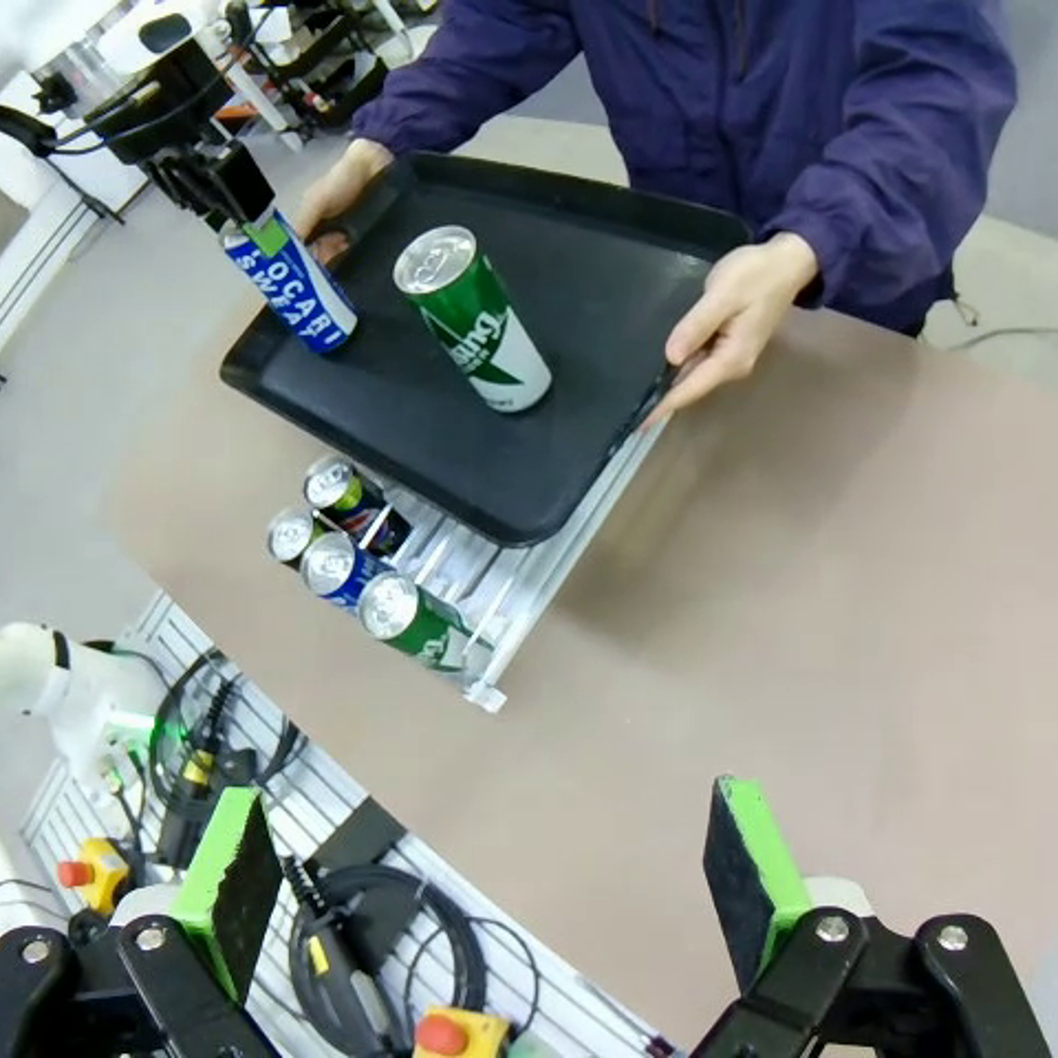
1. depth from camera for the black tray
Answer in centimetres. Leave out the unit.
57.2
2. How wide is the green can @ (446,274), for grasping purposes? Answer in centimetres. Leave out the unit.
4.9
